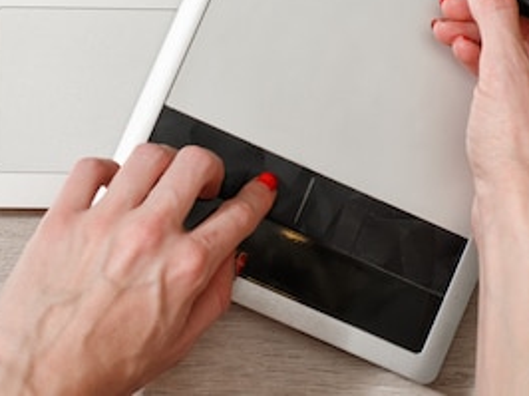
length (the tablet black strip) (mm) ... 154
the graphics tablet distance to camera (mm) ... 903
